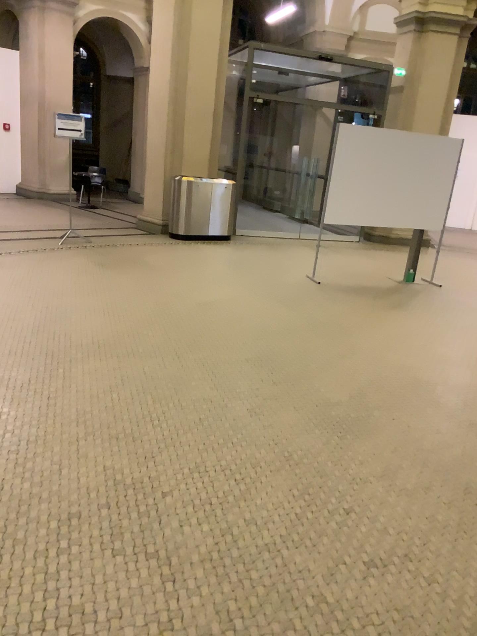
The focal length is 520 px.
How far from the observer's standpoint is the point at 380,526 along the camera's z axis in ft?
7.42

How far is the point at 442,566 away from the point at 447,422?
4.44 feet

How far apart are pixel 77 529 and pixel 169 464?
1.93 feet

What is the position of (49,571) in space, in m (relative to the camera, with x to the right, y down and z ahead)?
(-0.66, 0.92, 1.85)

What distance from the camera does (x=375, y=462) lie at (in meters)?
2.76

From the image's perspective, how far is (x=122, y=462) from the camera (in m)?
2.52

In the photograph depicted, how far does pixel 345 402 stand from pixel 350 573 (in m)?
1.53

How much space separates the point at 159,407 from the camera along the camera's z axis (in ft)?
10.1

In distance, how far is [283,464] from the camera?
2.66 metres

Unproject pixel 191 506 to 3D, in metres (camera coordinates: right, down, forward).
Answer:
(-0.20, 0.84, 2.26)

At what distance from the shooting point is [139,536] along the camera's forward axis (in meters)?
2.05

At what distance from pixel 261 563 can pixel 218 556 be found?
0.53 ft

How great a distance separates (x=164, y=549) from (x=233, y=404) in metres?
1.29

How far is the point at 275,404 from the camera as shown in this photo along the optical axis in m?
3.29

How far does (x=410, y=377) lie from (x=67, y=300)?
120 inches

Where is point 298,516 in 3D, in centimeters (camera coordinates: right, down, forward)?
(26, 89, 227)

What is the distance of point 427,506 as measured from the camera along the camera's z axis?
7.97 ft

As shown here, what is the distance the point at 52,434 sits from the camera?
106 inches
